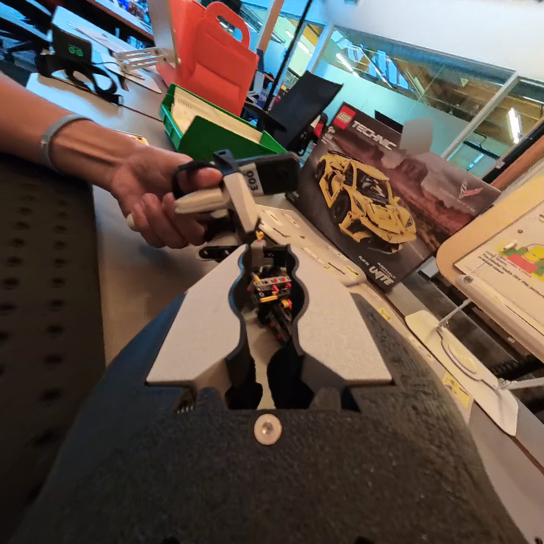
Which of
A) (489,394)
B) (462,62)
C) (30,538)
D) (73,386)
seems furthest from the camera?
(462,62)

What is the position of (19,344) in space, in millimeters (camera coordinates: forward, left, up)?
(135, 150, -43)

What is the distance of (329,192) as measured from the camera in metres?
0.578

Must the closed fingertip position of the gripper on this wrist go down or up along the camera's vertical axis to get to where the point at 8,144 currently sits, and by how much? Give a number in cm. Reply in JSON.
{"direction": "up", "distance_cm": 11.1}

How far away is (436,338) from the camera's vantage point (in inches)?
18.72

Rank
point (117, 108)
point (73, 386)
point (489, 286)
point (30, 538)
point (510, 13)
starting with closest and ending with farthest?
1. point (30, 538)
2. point (73, 386)
3. point (489, 286)
4. point (117, 108)
5. point (510, 13)

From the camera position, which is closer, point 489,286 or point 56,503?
point 56,503

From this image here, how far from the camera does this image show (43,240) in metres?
0.189

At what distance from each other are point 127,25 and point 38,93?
2498 mm

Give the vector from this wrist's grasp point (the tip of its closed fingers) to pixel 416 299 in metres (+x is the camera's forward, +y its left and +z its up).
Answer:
(0.442, -0.376, -0.088)

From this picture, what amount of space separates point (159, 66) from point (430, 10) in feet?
15.205

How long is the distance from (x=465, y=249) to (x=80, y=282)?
21.30 inches

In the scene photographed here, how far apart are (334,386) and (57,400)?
15.6 centimetres

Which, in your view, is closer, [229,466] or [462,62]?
[229,466]

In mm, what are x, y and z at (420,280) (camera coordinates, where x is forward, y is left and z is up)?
(3245, -2109, -123)

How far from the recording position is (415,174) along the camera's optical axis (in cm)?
46.2

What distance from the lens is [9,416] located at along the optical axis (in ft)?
0.376

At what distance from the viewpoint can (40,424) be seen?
4.64 inches

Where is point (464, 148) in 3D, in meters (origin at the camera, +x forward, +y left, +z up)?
(3.513, -2.959, 1.904)

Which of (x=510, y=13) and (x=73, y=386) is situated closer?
(x=73, y=386)

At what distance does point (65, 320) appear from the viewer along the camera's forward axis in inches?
6.14

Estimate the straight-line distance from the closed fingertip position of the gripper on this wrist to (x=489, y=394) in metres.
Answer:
0.532

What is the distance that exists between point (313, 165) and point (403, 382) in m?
0.625

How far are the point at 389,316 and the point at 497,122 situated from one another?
15.275ft

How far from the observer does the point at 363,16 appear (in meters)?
4.101

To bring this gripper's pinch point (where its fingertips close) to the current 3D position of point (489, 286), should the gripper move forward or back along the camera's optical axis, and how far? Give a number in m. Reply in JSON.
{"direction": "forward", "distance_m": 0.215}

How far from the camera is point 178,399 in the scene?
59 millimetres
